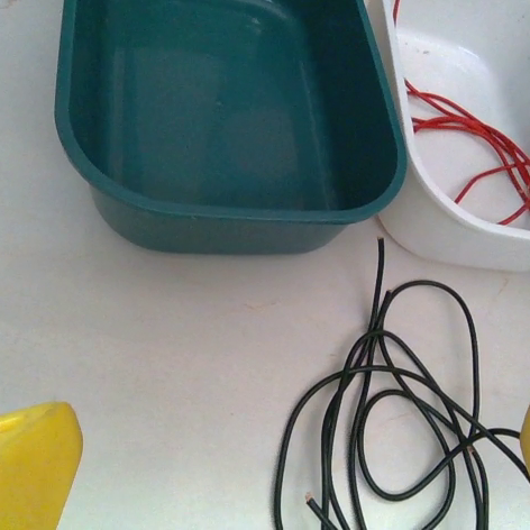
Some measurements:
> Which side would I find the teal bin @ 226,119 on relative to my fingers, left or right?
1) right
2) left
2)
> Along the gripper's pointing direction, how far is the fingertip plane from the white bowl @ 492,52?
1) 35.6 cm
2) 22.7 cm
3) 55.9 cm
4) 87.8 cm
1)
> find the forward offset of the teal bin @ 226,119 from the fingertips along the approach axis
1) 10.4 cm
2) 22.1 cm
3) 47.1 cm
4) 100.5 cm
2)
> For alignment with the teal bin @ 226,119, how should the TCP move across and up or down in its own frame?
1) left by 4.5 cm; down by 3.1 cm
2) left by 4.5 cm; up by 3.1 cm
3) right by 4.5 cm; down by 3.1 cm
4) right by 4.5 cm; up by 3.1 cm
2)
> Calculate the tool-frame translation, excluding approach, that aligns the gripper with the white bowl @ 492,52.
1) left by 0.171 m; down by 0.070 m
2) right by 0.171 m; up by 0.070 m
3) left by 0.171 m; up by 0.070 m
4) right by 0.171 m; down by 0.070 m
2)
